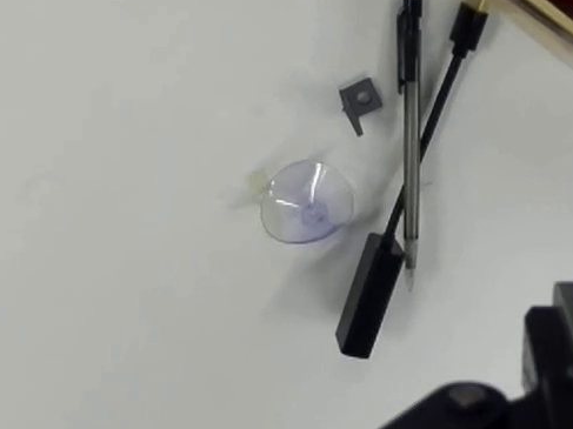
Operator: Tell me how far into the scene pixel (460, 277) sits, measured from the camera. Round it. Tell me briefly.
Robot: 17 inches or so.
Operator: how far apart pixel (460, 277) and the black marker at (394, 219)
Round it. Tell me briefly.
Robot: About 2 inches, straight-line.
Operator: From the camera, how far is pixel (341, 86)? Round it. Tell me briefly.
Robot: I'd estimate 15 inches.
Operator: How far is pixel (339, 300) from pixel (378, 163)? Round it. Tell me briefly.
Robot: roughly 3 inches
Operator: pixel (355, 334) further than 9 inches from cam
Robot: Yes.
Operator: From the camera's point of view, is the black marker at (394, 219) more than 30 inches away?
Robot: No.
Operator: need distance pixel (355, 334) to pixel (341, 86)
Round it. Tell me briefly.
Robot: My estimate is 5 inches.
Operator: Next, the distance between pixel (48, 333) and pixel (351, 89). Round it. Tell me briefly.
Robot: Best guess: 8 inches.
